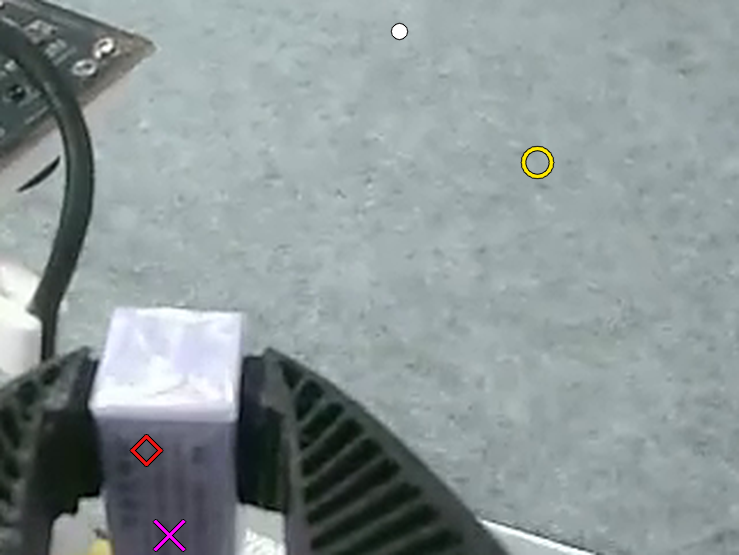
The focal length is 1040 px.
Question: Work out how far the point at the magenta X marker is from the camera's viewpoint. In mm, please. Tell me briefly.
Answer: Looks like 137 mm.

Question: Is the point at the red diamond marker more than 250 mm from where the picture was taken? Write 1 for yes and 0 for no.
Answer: 0

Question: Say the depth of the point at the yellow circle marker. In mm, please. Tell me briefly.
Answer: 452 mm.

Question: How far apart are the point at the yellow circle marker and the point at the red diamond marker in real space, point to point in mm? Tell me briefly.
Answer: Somewhere around 348 mm.

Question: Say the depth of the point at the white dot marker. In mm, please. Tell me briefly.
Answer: 508 mm.

